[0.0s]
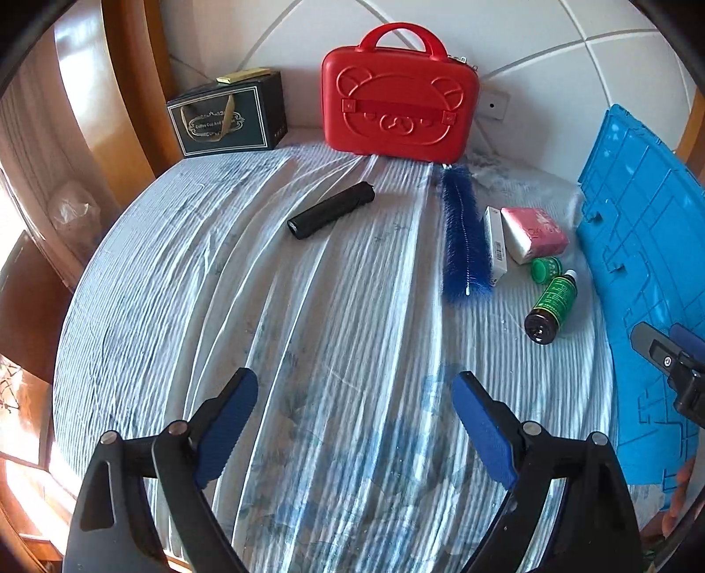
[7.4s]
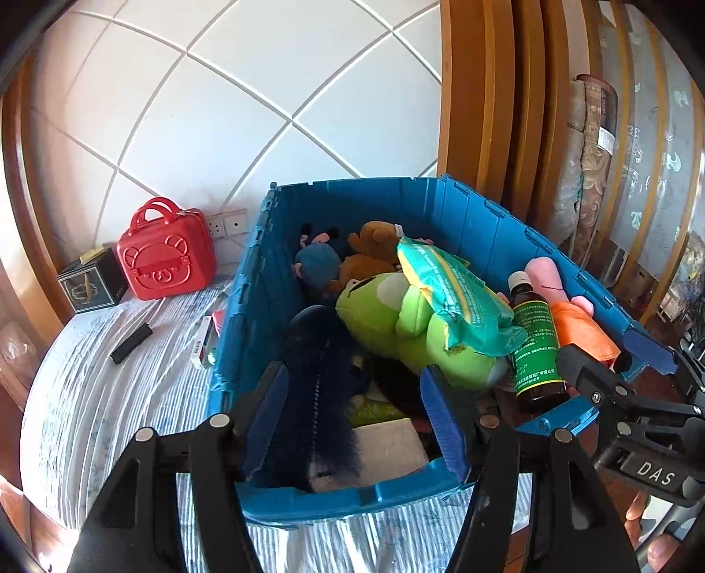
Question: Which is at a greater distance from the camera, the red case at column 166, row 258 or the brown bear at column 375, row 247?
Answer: red case

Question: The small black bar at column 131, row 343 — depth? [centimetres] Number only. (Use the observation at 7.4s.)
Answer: 52.5

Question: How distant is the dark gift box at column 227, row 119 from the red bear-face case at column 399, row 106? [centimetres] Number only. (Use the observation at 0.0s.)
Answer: 35.9

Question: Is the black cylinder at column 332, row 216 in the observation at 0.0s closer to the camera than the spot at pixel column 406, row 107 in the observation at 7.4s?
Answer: Yes.

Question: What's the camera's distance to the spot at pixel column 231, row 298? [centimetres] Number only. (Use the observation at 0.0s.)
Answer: 32.4

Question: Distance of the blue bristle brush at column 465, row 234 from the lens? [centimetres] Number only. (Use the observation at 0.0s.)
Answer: 36.4

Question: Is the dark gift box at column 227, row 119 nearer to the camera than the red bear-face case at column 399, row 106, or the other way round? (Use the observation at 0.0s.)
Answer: red bear-face case

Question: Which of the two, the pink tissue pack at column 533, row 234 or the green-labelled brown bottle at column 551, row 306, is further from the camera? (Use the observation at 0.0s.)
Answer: pink tissue pack

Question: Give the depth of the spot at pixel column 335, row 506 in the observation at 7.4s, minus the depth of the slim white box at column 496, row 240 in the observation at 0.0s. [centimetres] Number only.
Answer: -23.6

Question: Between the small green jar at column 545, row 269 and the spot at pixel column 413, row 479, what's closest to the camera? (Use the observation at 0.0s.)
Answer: spot at pixel column 413, row 479

